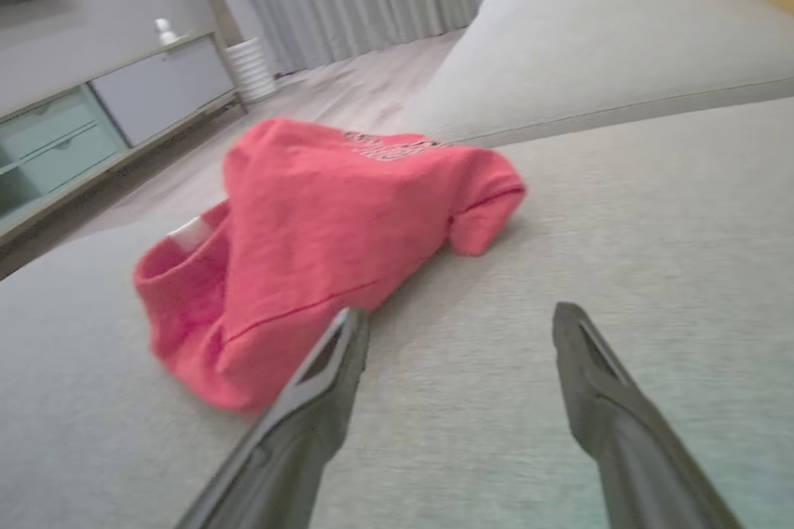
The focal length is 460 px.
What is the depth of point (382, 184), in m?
0.211
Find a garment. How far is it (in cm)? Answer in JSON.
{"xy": [315, 246], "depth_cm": 19.6}
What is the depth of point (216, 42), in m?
2.668
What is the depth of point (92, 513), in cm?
18.4
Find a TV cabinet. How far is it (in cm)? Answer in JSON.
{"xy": [24, 144], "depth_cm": 169.1}
